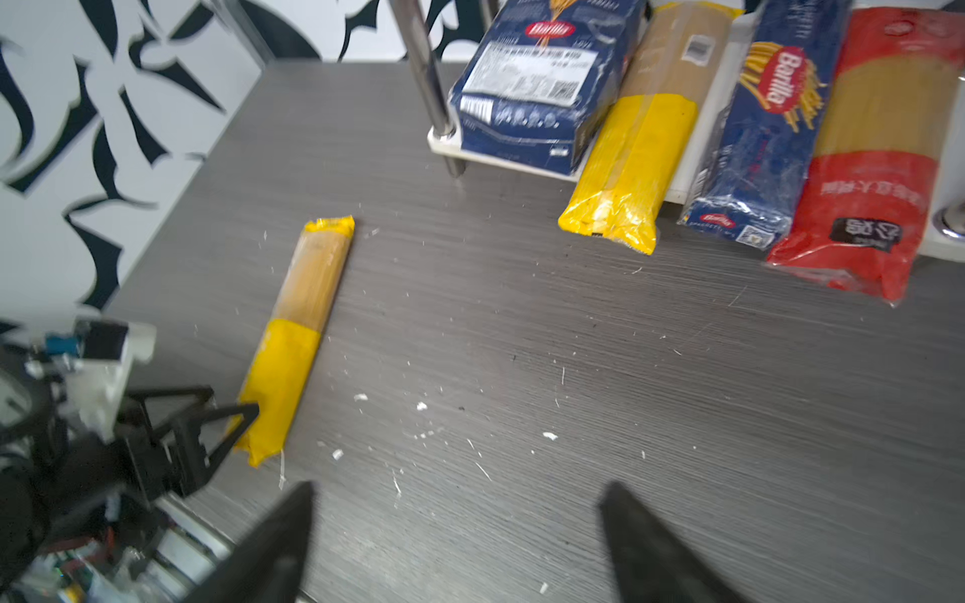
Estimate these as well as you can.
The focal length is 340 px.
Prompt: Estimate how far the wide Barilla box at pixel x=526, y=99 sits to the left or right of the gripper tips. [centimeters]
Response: 6.6 centimeters to the right

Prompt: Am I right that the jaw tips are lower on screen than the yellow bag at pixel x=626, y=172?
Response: Yes

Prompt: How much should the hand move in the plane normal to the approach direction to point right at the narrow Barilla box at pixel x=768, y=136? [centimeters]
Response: 25.2 centimeters to the right / 7.9 centimeters up

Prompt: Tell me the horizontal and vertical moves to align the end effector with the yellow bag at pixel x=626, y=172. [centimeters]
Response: 15.2 centimeters to the right / 5.1 centimeters up

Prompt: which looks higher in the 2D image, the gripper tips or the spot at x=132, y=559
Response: The gripper tips

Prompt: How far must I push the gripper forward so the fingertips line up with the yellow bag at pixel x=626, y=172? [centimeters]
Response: 25.8 centimeters

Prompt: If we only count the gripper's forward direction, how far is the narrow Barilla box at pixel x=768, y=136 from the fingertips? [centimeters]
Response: 23.6 centimeters

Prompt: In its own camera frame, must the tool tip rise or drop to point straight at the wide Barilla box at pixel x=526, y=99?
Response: Up

